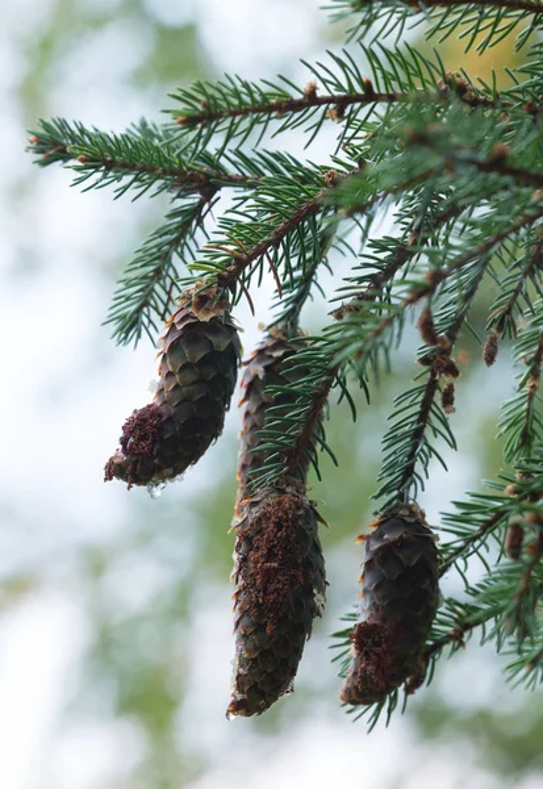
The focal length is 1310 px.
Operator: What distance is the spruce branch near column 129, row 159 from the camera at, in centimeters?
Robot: 60.1cm
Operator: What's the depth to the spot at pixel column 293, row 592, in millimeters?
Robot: 512mm
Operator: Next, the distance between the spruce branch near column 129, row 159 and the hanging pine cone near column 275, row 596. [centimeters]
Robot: 21.8cm
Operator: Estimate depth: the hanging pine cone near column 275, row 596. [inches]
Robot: 20.0in
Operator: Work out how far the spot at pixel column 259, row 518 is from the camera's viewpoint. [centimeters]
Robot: 52.8cm
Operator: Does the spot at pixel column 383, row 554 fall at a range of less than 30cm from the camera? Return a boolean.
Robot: false
